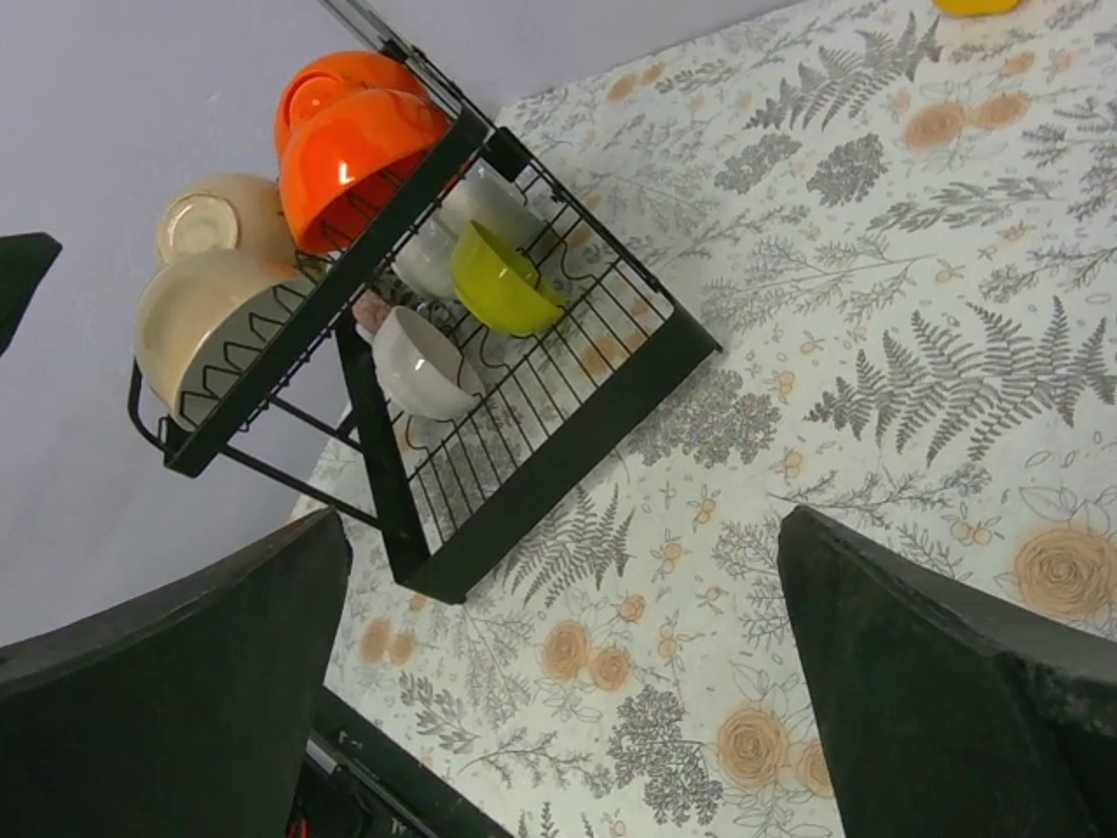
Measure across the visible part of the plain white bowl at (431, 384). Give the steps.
Actual size ~ 9.9 cm
Edges: (379, 329), (463, 413)
Size in the image = sqrt((463 - 379)**2 + (413 - 329)**2) = 119 px
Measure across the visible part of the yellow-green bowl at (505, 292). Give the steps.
Actual size ~ 9.7 cm
Edges: (458, 244), (542, 328)
Size in the image = sqrt((542 - 458)**2 + (328 - 244)**2) = 119 px
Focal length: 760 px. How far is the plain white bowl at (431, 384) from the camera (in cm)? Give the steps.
Distance from the camera = focal length * actual size / size in the image = 760 * 9.9 / 119 = 63.2 cm
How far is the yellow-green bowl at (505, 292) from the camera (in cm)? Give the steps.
Distance from the camera = focal length * actual size / size in the image = 760 * 9.7 / 119 = 61.9 cm
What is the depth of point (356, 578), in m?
0.699
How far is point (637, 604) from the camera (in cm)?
48.0
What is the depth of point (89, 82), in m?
0.726
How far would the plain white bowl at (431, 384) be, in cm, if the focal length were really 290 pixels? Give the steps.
Distance from the camera = focal length * actual size / size in the image = 290 * 9.9 / 119 = 24.1 cm
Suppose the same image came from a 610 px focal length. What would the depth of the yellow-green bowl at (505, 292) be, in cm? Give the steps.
Distance from the camera = focal length * actual size / size in the image = 610 * 9.7 / 119 = 49.7 cm
